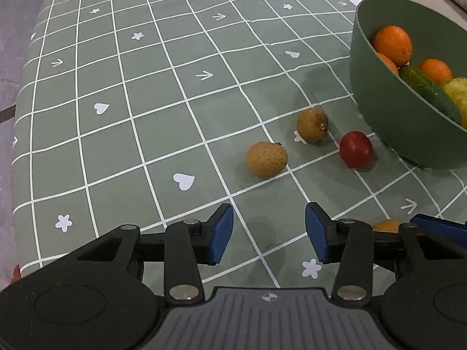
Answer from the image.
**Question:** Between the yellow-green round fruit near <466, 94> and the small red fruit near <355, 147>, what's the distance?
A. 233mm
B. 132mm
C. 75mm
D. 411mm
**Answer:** B.

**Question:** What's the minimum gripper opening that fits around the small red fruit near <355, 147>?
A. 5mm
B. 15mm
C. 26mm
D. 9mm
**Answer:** C.

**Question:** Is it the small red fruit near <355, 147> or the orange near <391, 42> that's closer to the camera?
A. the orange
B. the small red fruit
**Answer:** B.

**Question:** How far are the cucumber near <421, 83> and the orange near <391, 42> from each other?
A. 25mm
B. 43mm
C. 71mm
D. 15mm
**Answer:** C.

